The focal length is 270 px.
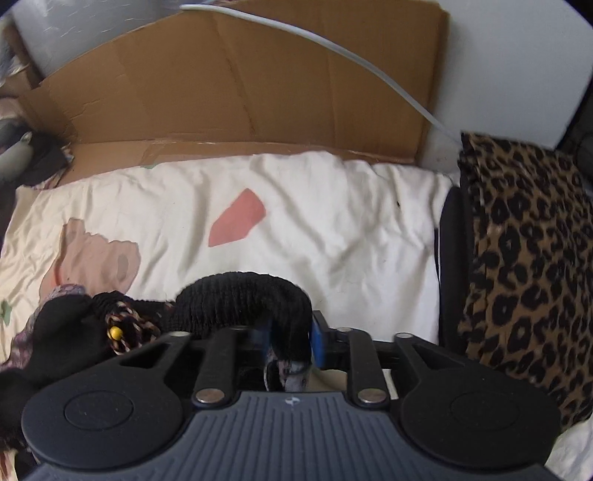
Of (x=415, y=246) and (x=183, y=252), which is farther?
(x=183, y=252)

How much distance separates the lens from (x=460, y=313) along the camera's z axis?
190mm

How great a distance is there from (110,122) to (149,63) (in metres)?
0.21

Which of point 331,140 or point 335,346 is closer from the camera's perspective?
point 335,346

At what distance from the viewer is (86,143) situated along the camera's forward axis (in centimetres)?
50.7

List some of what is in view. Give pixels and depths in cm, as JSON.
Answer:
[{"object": "cushion", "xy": [526, 259], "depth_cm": 15.7}]

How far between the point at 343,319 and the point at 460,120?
25.5 cm

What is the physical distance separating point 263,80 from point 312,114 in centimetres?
7.4

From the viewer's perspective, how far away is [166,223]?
1.032ft

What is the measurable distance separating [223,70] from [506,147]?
339 millimetres

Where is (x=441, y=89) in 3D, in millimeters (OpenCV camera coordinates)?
(156, -170, 228)

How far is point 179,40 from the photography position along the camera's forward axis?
0.826 ft

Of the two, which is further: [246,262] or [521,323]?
[246,262]

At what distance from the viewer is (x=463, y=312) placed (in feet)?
0.61

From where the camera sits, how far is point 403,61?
205 millimetres

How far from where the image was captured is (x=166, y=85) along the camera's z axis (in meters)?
0.32

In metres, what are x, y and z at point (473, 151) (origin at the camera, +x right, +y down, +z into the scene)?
(0.173, -0.095, 0.215)

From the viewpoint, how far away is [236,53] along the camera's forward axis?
25.6cm
